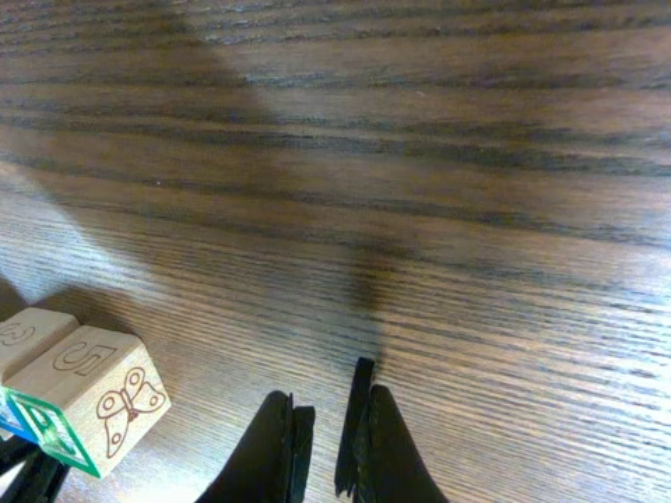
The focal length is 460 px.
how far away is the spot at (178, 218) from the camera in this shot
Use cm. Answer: Approximately 10.5 centimetres.
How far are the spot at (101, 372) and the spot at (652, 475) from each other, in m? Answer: Just about 0.131 metres.
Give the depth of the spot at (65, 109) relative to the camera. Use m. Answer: Approximately 0.103 metres.
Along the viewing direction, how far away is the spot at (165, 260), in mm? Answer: Around 115 millimetres.
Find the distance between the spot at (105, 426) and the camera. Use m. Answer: Roughly 0.127 metres from the viewpoint.
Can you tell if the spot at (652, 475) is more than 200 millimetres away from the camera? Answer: no
